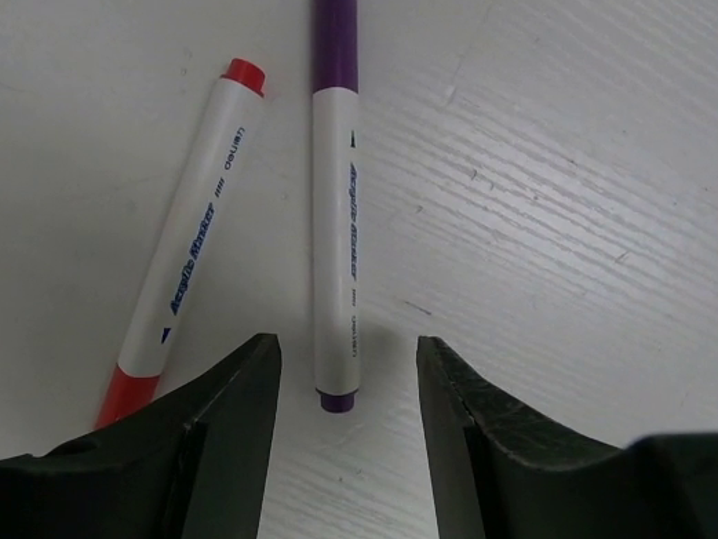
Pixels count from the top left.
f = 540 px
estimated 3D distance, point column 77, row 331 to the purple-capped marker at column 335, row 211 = 3 in
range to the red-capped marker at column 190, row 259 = 6 in
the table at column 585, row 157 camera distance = 6 in
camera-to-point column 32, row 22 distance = 6 in
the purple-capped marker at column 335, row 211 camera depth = 6 in
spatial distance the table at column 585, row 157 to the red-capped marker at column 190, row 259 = 5 in
